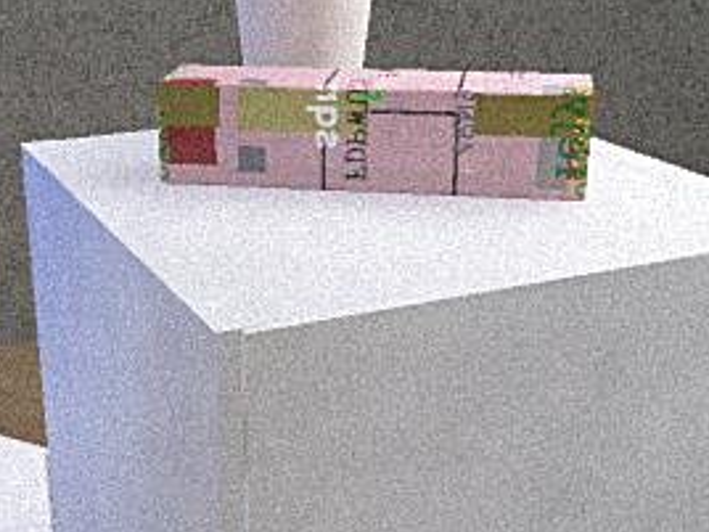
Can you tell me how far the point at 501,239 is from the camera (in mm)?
479

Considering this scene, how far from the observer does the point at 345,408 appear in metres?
0.415

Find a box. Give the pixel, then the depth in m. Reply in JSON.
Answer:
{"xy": [376, 131], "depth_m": 0.527}

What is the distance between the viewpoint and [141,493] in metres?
0.500

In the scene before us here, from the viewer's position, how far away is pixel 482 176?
527 millimetres

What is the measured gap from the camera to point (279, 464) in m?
0.410

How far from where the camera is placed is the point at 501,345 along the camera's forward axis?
43.7 cm
